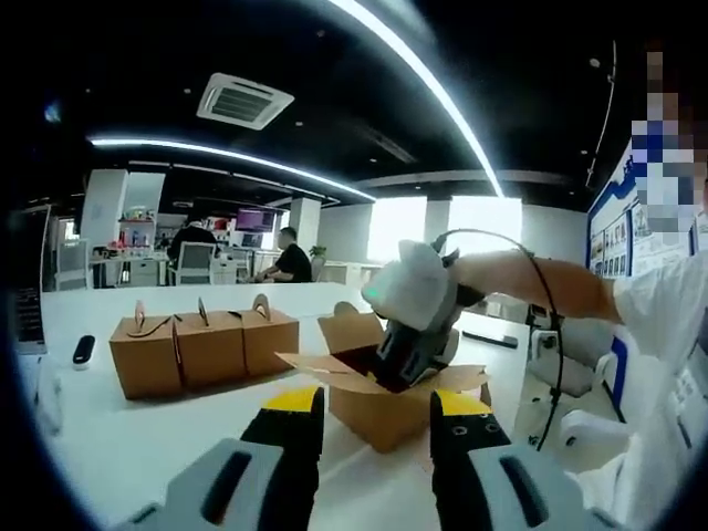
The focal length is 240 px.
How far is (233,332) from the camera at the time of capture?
0.272 metres

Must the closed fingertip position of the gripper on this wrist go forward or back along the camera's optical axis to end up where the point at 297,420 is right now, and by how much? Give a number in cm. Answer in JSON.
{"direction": "back", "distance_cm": 4.8}

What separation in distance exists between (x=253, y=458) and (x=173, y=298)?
0.853 metres

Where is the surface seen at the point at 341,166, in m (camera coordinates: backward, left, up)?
(-4.077, 0.581, 2.299)

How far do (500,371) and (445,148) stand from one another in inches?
140.84

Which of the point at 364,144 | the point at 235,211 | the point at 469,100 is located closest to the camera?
the point at 469,100

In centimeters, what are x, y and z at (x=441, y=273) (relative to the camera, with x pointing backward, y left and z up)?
(-20.4, -6.4, 1.1)

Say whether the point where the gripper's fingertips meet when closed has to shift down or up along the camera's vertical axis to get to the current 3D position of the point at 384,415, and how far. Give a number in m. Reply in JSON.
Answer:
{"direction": "down", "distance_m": 0.069}

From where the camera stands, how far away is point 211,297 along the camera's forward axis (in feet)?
2.355

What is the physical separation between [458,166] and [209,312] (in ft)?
14.116

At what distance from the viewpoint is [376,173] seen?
14.344ft

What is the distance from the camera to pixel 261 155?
336.1cm

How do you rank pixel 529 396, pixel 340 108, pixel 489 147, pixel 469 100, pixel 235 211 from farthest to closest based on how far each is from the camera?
pixel 235 211 → pixel 489 147 → pixel 340 108 → pixel 469 100 → pixel 529 396

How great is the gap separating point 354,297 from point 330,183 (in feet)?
13.734

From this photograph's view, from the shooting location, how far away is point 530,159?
8.277 ft

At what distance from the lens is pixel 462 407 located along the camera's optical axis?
8.3 cm

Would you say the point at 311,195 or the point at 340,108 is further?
the point at 311,195

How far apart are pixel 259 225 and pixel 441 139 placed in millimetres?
2910

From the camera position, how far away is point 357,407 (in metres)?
0.215

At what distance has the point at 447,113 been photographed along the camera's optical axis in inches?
83.25

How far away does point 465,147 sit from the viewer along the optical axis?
287.5 centimetres

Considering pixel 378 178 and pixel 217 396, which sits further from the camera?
pixel 378 178

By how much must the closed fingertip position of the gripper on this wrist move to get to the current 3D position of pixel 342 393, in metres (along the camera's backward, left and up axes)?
(-0.107, 0.029, -0.065)

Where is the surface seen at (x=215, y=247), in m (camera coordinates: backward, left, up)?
(-2.200, 1.775, 0.435)

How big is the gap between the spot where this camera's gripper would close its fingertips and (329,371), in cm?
7.7

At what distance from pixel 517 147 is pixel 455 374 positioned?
11.457 feet
